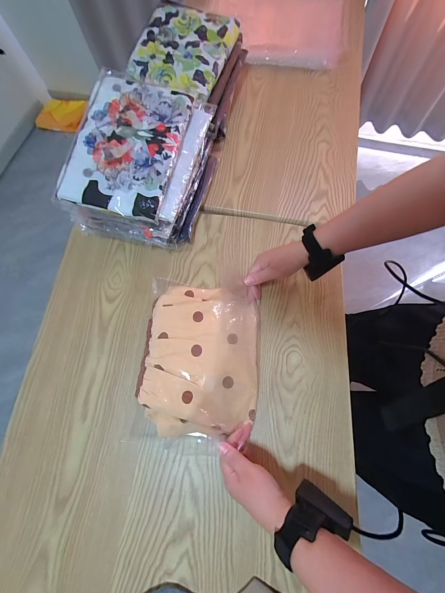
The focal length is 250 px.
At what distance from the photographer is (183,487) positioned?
1.331 feet

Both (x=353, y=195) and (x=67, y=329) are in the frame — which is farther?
(x=353, y=195)

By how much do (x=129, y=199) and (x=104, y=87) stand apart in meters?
0.231

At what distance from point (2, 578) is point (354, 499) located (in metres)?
0.549

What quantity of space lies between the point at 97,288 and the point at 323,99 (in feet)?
2.468

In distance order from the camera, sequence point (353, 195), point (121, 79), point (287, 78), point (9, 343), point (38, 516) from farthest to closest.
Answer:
point (9, 343) > point (287, 78) > point (353, 195) > point (121, 79) > point (38, 516)

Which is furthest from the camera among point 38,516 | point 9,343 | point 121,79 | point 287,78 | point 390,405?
point 9,343

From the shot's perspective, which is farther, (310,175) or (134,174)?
(310,175)

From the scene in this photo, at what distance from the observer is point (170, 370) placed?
405 mm

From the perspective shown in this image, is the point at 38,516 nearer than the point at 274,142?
Yes

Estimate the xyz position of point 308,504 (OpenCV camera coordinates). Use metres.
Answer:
(0.112, 0.271, 0.328)

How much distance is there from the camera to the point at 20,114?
1.660m

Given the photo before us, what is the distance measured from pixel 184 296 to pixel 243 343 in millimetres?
135

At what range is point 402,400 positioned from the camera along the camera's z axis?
1.125 ft

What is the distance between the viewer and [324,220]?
0.549 meters

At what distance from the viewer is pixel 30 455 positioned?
43.0 centimetres

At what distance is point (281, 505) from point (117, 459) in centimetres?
27.0

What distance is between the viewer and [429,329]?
1.226 ft

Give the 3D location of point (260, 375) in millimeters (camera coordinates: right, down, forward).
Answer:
(70, 144, 459)

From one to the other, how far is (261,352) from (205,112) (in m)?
0.477

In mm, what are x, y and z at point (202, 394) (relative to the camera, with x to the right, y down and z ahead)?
(-31, 155, 398)

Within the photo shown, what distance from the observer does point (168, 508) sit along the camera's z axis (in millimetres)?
397

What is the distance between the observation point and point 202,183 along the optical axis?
56.0 centimetres
